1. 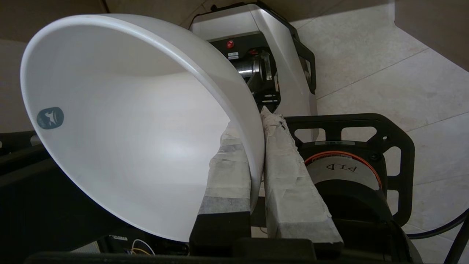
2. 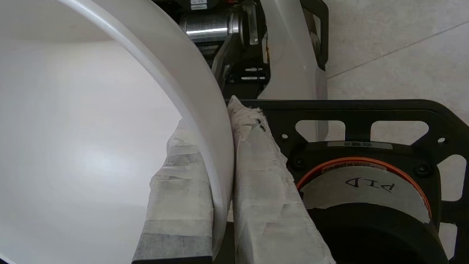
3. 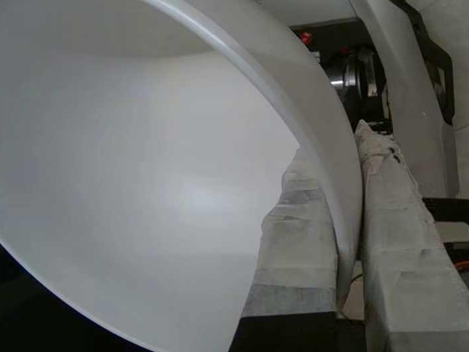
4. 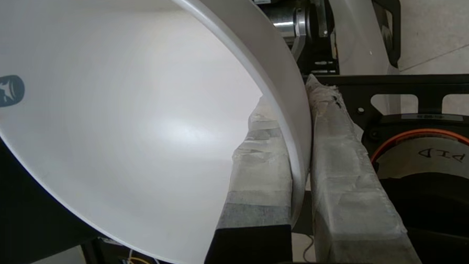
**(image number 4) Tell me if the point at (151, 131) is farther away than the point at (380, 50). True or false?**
False

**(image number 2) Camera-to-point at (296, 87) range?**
Roughly 92.7cm from the viewpoint.

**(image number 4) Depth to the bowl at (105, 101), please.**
Somewhere near 19.4cm.

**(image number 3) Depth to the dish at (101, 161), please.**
20.2cm or so.

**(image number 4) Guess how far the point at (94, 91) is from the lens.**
Around 19.1cm.

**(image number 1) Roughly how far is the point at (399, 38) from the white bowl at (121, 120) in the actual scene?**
Estimated: 112.0cm.

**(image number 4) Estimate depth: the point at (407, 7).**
It's roughly 85.3cm from the lens.

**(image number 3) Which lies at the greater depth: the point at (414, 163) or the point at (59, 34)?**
The point at (414, 163) is deeper.

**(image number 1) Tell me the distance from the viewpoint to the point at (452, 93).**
It's 98.1cm away.

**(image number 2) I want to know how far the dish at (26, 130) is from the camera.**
The dish at (26, 130) sits about 17.7cm away.

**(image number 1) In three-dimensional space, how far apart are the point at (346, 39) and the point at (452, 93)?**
I'd say 50.3cm.

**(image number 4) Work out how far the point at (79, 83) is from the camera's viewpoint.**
Its depth is about 18.6cm.

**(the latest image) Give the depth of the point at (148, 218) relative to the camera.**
Maybe 20.0cm.

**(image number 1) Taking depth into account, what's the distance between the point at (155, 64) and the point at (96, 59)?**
Approximately 3.7cm.

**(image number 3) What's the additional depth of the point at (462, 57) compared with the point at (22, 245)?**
Approximately 82.0cm.

